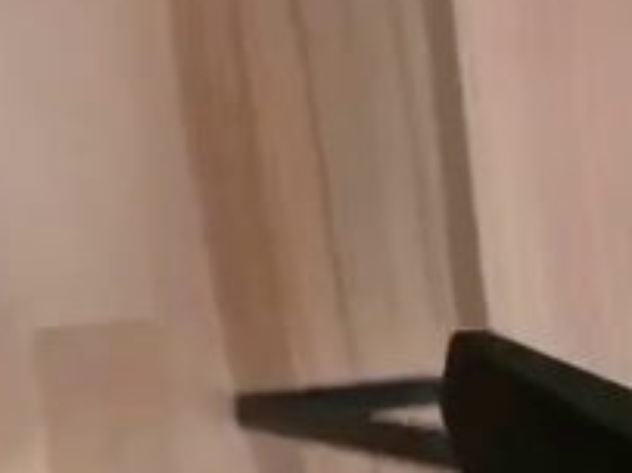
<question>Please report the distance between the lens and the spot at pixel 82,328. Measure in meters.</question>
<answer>approximately 0.341 meters</answer>
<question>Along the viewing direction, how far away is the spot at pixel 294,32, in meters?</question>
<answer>approximately 0.385 meters</answer>
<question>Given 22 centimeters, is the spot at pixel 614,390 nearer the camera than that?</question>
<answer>yes</answer>
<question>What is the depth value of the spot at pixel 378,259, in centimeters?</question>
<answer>approximately 39.3 centimeters</answer>
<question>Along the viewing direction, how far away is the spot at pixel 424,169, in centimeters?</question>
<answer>approximately 40.5 centimeters</answer>
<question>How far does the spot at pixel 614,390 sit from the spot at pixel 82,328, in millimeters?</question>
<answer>approximately 265 millimeters</answer>
